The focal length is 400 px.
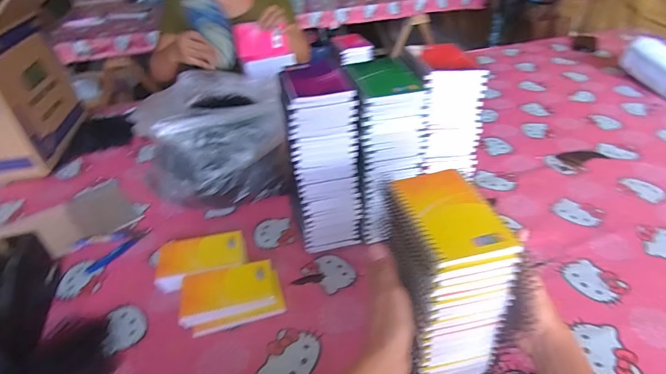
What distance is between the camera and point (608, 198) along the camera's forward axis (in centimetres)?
76.3

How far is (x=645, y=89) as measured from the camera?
1158mm

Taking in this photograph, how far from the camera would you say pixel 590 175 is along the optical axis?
2.719ft

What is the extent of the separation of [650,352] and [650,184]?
415mm

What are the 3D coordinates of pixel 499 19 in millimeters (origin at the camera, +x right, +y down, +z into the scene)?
(1062, -1070, 2527)

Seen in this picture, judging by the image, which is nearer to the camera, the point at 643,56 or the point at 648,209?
the point at 648,209

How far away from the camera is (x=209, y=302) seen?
576mm

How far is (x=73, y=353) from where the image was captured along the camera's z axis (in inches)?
20.99

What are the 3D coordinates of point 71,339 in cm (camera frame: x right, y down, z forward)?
(-36.7, 21.3, 55.4)

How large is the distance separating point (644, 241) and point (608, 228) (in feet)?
0.179

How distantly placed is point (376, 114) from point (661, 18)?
193.3 centimetres

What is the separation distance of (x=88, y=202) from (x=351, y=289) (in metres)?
0.758

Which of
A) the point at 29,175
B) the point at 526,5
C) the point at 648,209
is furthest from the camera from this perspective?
the point at 526,5

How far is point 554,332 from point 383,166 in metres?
0.302

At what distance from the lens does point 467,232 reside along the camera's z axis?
37.3cm

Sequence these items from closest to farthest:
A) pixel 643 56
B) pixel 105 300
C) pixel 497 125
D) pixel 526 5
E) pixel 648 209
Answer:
pixel 105 300
pixel 648 209
pixel 497 125
pixel 643 56
pixel 526 5

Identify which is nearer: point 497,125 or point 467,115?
point 467,115

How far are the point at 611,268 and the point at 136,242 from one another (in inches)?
31.44

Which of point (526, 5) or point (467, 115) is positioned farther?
point (526, 5)

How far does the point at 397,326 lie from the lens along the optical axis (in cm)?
37.7

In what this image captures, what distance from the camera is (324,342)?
1.781ft

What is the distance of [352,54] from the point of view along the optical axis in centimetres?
117.4

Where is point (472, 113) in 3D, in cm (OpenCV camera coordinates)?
(21.1, -11.2, 60.0)
